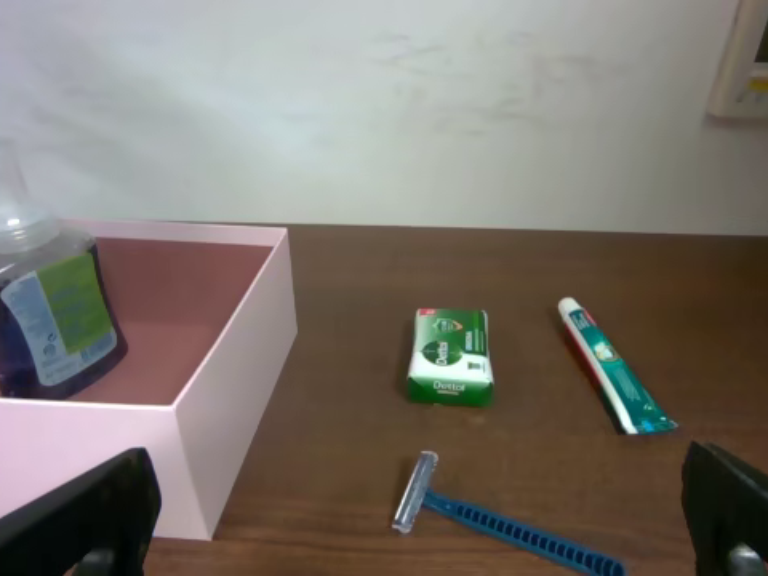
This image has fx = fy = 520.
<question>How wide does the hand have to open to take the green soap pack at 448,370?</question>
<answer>About 5.2 cm</answer>
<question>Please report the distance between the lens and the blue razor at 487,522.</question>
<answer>About 27.1 cm</answer>
